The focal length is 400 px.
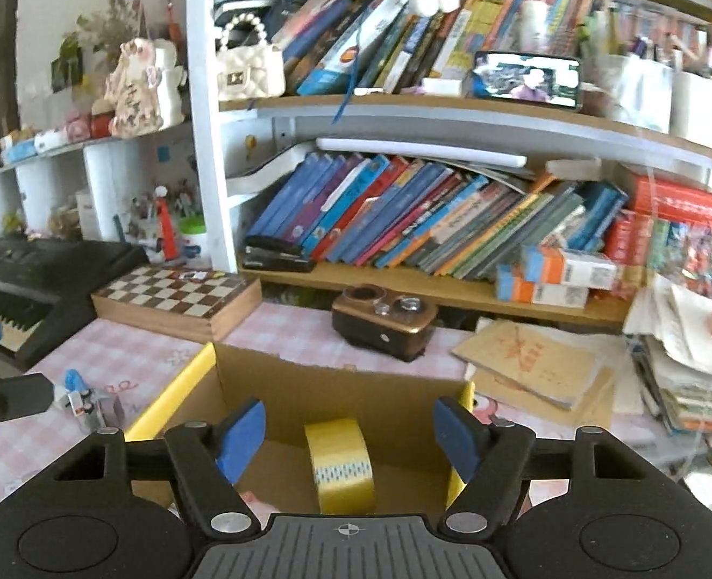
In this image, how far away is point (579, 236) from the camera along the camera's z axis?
1.827 feet

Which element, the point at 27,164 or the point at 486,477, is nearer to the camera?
the point at 486,477

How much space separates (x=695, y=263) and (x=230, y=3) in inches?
31.54

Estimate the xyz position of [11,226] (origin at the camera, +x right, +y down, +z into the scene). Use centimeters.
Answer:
(-120.1, -24.0, 100.8)

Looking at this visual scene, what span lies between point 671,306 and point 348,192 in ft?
1.740

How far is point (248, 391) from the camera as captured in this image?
36.4cm

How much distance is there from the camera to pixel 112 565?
37 mm

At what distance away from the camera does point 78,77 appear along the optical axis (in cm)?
88.5

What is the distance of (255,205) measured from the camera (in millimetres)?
719

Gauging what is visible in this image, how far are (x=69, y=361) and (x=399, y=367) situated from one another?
1.650 ft

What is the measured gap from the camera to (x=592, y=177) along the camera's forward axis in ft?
1.863

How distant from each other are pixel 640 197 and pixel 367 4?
0.508m

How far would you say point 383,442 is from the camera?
34.6 centimetres

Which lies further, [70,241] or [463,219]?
[70,241]

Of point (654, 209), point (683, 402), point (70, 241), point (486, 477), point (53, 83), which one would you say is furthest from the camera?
point (53, 83)

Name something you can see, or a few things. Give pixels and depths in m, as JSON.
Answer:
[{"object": "cardboard box", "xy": [349, 394], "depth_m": 0.331}]

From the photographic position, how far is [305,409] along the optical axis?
0.353 m

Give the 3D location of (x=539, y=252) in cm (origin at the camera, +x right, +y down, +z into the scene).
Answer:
(26.7, -5.7, 54.3)
